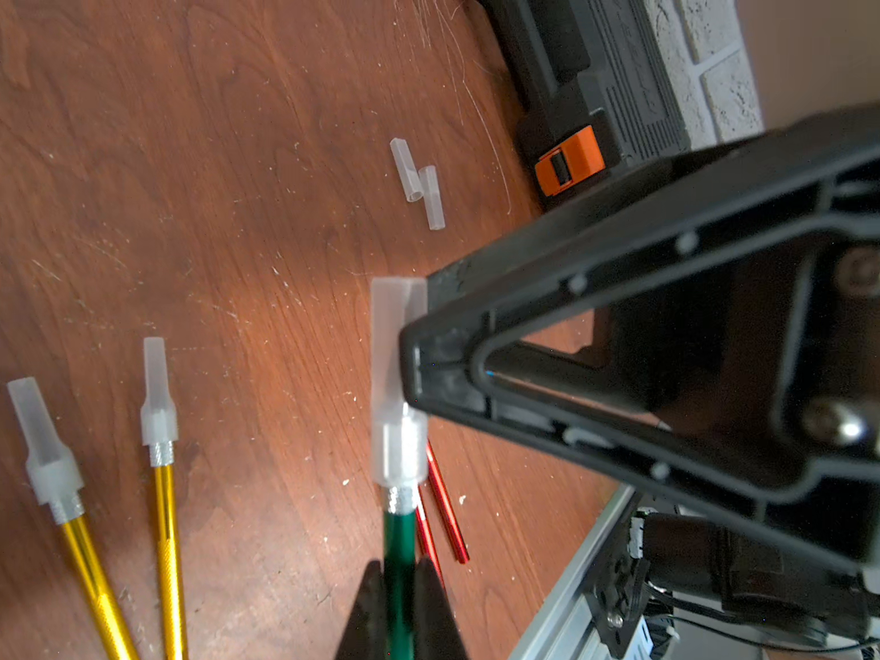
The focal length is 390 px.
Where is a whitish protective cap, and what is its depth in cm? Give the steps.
Pixel: (157, 412)
Opposite edges: (152, 338), (160, 442)
Size in the image = sqrt((160 - 152)^2 + (442 - 338)^2) = 104 px
Actual size ≈ 4.0 cm
Distance from the camera = focal length * actual size / size in the image = 390 * 4.0 / 104 = 15.0 cm
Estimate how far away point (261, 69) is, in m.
0.22
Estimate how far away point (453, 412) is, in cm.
7.7
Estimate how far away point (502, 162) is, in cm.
35.2
